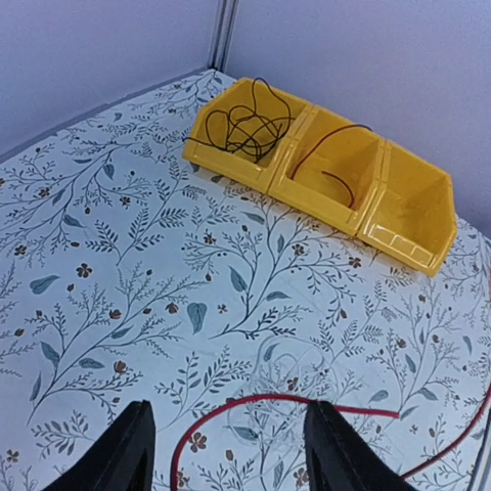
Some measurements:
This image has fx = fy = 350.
Please report the left/right offset of the yellow bin at <237, 166> from the gripper. Answer in cm. Answer: right: 0.9 centimetres
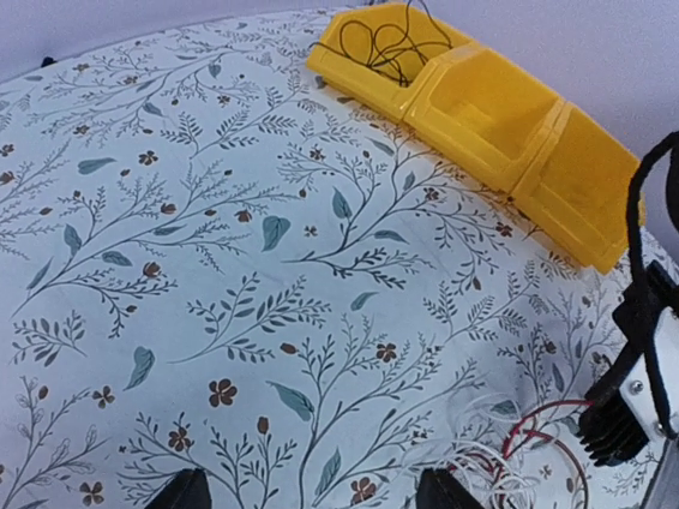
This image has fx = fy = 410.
Please report the left/right offset of the yellow bin at <349, 29> from the gripper. Answer in cm. Answer: right: 3.7 centimetres
